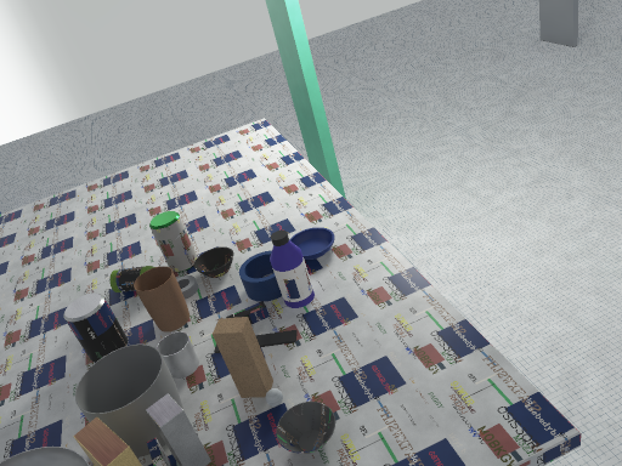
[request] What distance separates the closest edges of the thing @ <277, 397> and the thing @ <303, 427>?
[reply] roughly 4.5 cm
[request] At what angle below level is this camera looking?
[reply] roughly 31°
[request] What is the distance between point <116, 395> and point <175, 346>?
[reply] roughly 12.5 cm
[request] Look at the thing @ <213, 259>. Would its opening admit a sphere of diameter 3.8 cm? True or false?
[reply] true
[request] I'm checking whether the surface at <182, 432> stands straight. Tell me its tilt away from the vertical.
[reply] roughly 0°
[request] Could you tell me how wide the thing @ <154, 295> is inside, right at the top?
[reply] roughly 7.0 cm
